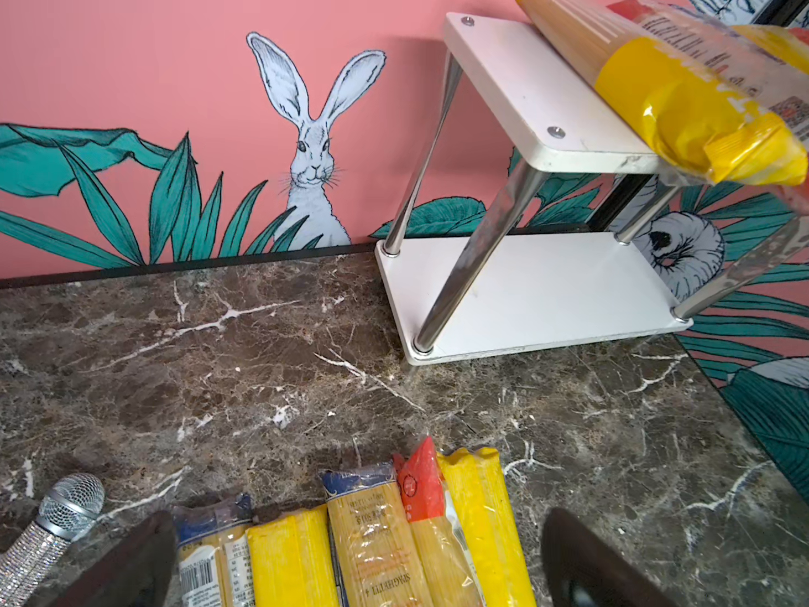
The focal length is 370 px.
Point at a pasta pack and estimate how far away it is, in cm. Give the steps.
Pixel: (213, 544)
Edge pixels: (180, 583), (252, 576)
Span in the image = √((252 - 180)² + (583 - 576)²) = 72 px
True span ≈ 6.5 cm
Depth = focal length × true span / span in the image = 370 × 6.5 / 72 = 33.4 cm
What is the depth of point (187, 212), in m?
0.539
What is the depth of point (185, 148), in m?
0.470
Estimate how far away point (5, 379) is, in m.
0.440
